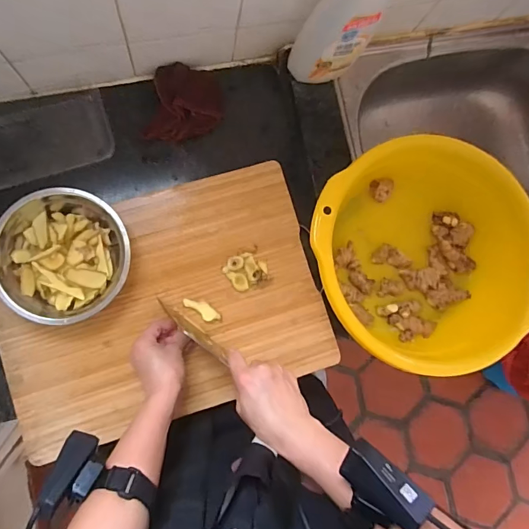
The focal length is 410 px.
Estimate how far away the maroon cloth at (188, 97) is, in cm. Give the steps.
Edges: (179, 62), (179, 142)
Actual size ≈ 12.0 cm
Size in pixels = 142 - 62 = 80 px
Distance from the camera = focal length · actual size / size in pixels = 410 · 12.0 / 80 = 61.5 cm
